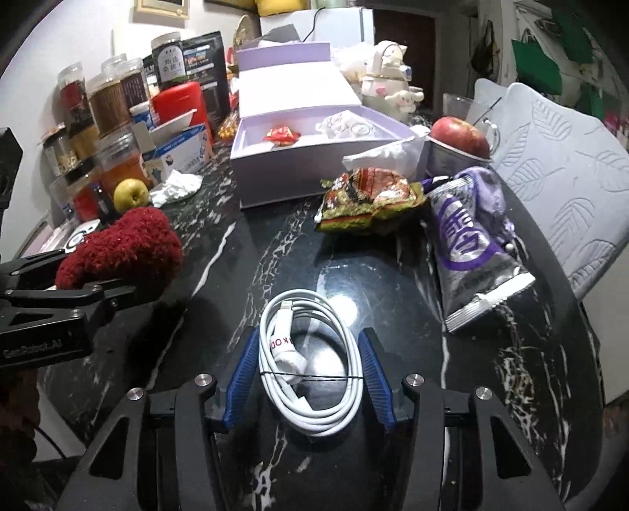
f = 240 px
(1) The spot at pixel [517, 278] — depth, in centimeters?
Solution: Approx. 11.2 centimeters
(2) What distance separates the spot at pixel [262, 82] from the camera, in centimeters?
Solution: Approx. 39.4 centimeters
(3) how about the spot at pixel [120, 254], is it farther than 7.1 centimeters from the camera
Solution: Yes
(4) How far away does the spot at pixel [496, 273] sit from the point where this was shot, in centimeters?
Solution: Approx. 12.0 centimeters
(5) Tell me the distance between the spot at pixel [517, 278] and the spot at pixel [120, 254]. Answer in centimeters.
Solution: Approx. 23.5 centimeters
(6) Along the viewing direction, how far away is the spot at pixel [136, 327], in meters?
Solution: Approx. 0.153 meters
